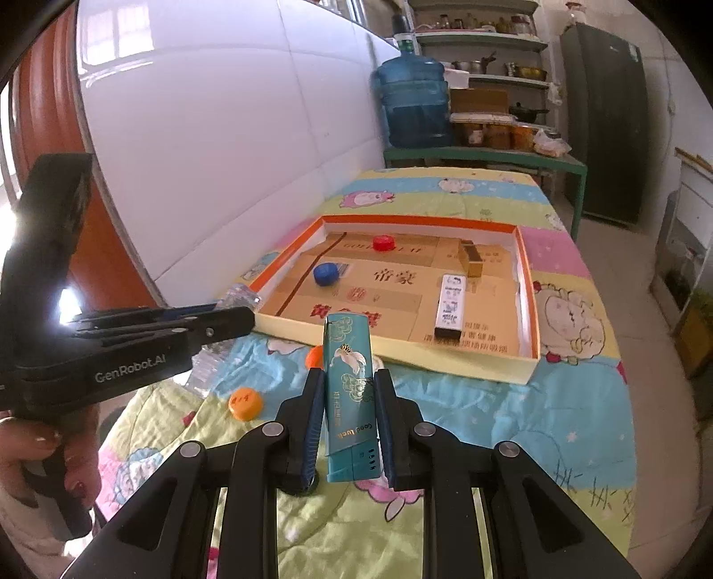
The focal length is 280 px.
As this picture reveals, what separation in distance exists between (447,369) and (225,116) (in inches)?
18.04

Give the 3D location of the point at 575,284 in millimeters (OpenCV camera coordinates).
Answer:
(275, -25, 256)

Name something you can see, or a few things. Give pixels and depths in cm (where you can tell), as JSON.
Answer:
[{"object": "clear plastic bottle", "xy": [210, 361]}, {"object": "white flower", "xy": [351, 361], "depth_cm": 12.2}, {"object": "orange cap", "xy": [244, 402], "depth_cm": 21.3}]

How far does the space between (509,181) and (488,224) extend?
350 mm

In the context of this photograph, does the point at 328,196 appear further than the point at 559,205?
No

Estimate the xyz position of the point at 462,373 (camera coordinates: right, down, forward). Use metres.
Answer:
(0.089, 0.055, 0.204)

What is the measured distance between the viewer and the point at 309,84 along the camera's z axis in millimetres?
486

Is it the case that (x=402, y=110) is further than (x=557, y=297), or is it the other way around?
(x=402, y=110)

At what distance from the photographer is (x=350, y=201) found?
0.56 m

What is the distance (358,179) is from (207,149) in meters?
0.47

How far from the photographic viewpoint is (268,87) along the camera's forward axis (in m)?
0.38

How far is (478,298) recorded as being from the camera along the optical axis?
0.879ft

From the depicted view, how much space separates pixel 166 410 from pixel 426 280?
0.32 meters

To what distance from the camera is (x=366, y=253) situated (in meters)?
0.37

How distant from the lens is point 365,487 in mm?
156

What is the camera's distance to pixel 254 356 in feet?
0.87

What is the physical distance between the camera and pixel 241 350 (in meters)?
0.28

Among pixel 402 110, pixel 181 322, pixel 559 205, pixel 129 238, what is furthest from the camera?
pixel 559 205
